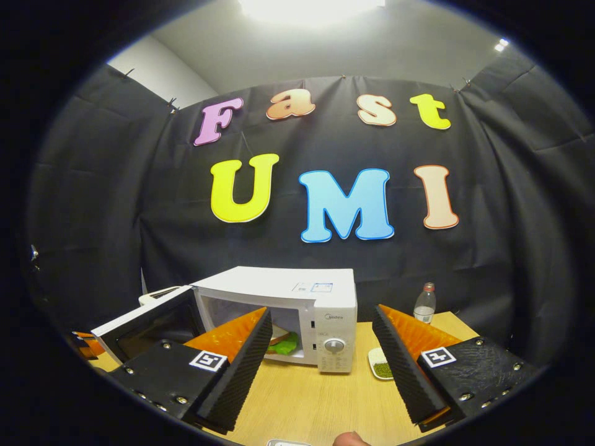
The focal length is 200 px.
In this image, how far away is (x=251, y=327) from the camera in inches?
4.45

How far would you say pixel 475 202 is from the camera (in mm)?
576

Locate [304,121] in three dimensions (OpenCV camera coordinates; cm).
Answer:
(2.0, -51.0, 77.9)

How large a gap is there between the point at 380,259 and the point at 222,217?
63.8 cm

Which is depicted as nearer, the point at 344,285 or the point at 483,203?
the point at 344,285

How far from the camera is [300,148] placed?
2.503 ft

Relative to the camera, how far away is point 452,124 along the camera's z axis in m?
0.63

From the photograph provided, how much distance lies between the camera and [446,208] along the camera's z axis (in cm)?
61.7

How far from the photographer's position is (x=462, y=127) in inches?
24.12

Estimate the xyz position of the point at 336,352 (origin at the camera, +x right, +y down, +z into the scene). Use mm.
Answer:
(72, 301, 321)

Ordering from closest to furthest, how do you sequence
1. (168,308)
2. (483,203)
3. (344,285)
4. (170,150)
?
(168,308) < (344,285) < (483,203) < (170,150)

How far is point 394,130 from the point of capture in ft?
2.30

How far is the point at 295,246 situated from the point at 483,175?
901 mm

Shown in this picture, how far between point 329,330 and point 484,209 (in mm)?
810

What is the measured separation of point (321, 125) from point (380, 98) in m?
0.37

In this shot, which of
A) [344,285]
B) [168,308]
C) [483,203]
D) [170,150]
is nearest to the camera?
[168,308]

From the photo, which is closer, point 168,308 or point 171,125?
point 168,308

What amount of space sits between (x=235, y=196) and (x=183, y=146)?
0.52m

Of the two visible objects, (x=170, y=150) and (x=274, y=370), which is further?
(x=170, y=150)

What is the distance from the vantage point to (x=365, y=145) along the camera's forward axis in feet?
2.35

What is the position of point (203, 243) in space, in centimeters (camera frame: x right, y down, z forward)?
(-40.6, 9.5, 78.6)

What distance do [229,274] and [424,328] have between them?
0.57 metres

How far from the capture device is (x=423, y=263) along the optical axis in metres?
0.62
